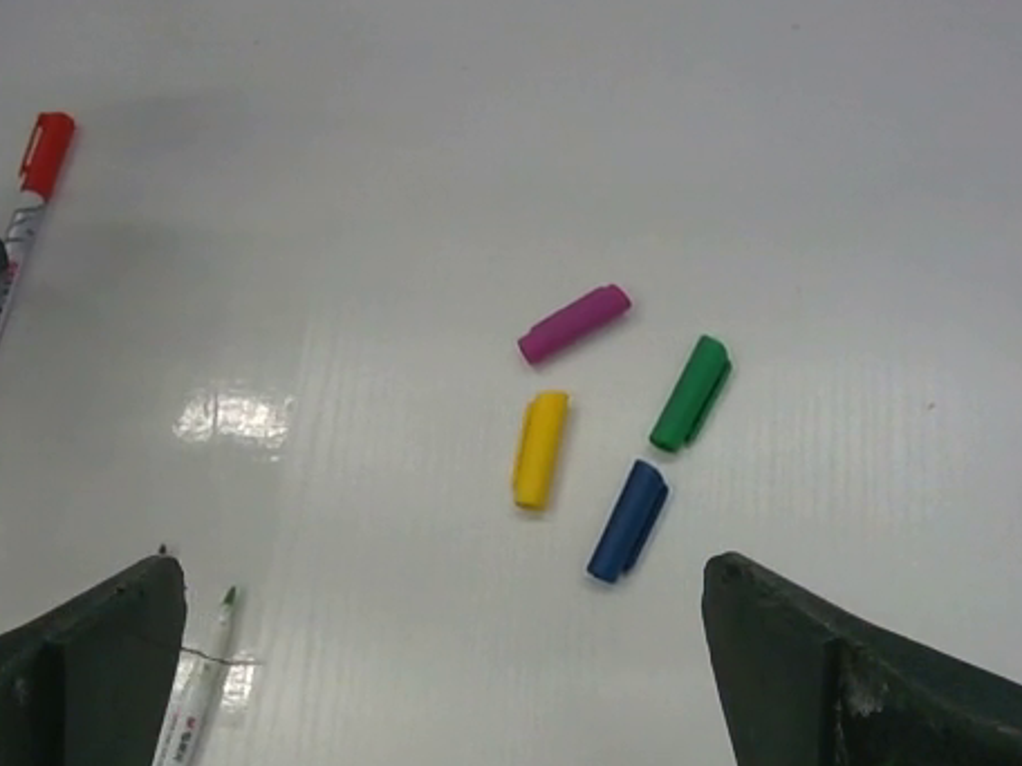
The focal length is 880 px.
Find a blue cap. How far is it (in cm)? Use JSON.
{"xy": [644, 493], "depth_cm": 29.2}
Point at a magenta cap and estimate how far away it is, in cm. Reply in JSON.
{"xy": [559, 330], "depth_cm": 31.6}
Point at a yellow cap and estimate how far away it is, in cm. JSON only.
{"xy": [545, 419], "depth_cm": 30.6}
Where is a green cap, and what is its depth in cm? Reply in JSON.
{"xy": [709, 368], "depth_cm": 30.0}
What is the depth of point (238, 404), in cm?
33.9
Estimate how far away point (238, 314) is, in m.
0.351
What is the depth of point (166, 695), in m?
0.141
